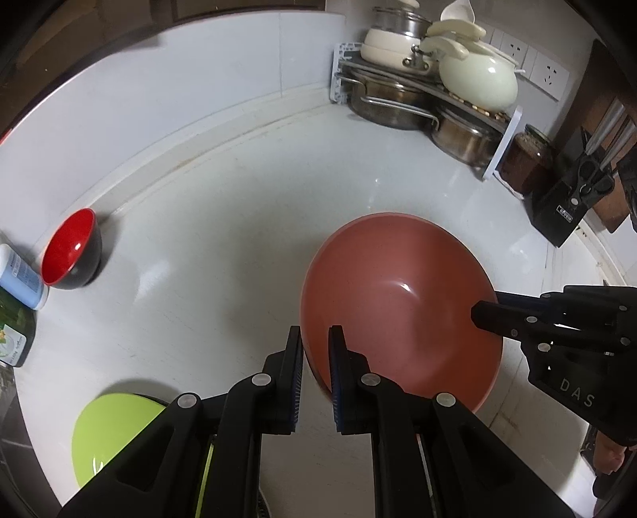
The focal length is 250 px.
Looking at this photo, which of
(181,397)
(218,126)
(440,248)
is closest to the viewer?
(181,397)

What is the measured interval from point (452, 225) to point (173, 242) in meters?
0.33

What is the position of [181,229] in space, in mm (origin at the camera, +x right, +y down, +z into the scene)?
(-154, -47, 251)

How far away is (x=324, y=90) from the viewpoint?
40.8cm

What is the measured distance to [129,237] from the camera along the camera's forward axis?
0.24m

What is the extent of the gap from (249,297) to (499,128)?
411 mm

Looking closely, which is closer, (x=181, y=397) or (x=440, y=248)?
(x=181, y=397)

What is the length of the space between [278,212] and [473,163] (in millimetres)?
366

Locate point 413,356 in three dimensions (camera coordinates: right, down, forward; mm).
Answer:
(57, 50, 128)

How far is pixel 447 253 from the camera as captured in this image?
13.0 centimetres

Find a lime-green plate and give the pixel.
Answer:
(116, 430)

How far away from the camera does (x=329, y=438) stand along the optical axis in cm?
15.4

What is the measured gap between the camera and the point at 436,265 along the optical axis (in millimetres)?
136

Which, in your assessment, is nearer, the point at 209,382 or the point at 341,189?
the point at 209,382

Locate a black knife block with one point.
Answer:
(569, 199)

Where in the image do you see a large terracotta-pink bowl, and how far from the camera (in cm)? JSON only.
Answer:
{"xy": [402, 307], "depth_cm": 14.1}

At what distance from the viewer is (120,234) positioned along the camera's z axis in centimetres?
24.5

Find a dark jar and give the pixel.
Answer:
(526,159)

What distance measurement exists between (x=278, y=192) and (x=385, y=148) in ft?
0.67

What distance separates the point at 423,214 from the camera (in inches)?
10.84

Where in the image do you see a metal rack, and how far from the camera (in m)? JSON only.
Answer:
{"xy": [430, 92], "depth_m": 0.285}

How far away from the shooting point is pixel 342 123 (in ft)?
1.28
